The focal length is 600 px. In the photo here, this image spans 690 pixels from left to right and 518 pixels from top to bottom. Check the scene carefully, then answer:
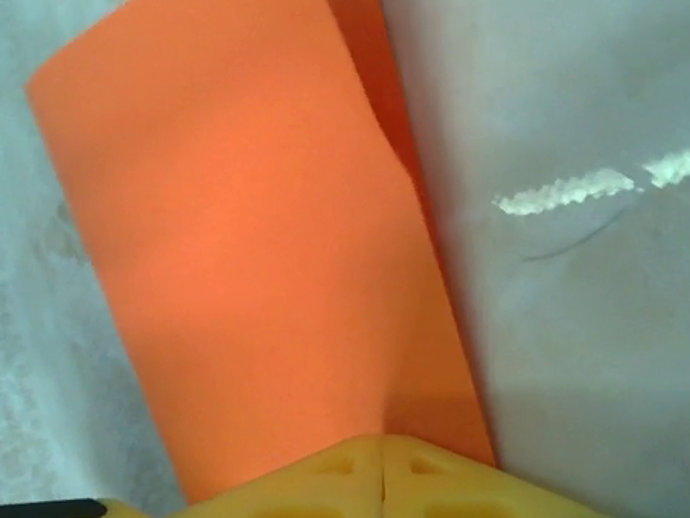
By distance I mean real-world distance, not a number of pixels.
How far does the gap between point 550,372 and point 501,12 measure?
42 mm

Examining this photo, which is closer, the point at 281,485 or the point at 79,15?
the point at 281,485

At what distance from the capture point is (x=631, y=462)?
65 mm

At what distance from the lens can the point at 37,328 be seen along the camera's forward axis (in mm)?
227

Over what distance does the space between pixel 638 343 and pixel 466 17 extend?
0.041m

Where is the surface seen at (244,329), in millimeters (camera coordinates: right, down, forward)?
(-18, 13, 112)

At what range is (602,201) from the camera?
6.1 centimetres

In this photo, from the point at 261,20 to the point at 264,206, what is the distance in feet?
0.094

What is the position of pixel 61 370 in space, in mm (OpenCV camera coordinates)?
(-98, 39, 215)

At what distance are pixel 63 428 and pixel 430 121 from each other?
0.209 metres

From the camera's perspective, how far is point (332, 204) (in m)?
0.088

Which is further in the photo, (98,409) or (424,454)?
(98,409)

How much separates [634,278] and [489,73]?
2.8 centimetres

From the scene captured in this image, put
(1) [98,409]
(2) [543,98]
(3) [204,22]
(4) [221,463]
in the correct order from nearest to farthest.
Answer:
(2) [543,98]
(3) [204,22]
(4) [221,463]
(1) [98,409]

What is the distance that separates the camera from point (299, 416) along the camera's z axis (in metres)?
0.106

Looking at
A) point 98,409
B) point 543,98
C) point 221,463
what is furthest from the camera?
point 98,409

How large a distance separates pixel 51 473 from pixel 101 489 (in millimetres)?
61

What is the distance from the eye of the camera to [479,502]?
0.229ft

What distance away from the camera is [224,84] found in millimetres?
98

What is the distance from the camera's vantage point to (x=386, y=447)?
85mm

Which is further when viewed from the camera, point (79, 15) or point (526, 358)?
point (79, 15)

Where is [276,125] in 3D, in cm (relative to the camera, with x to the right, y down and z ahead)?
(-1.0, -2.0, 9.2)

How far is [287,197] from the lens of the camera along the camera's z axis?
0.094 meters
